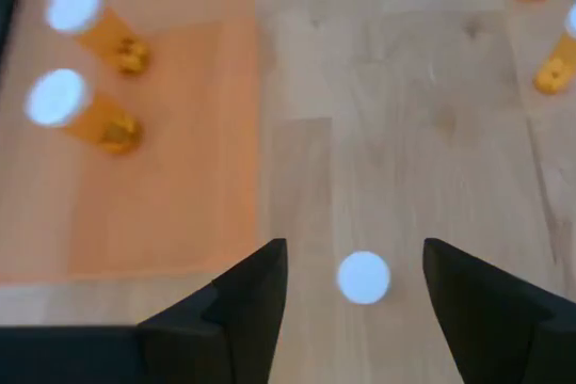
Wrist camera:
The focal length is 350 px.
estimated width of the small bottle = 2.7 centimetres
estimated depth of the small bottle = 17.4 centimetres
